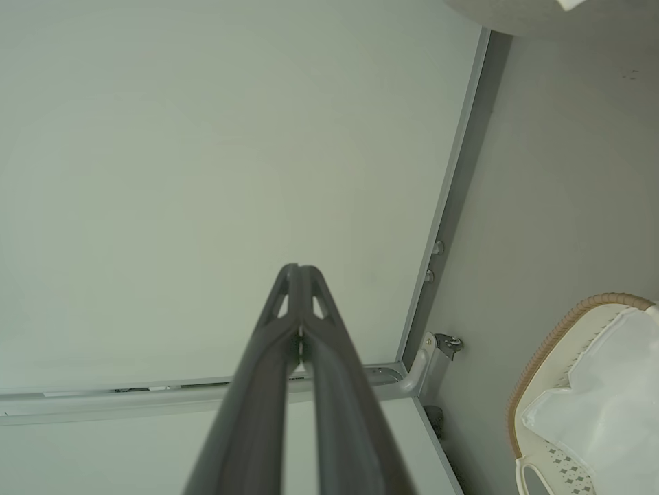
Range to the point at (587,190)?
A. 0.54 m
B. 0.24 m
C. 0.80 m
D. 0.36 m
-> A
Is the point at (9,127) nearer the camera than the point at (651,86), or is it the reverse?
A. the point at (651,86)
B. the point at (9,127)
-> A
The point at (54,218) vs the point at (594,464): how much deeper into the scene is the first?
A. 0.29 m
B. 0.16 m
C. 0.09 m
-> B
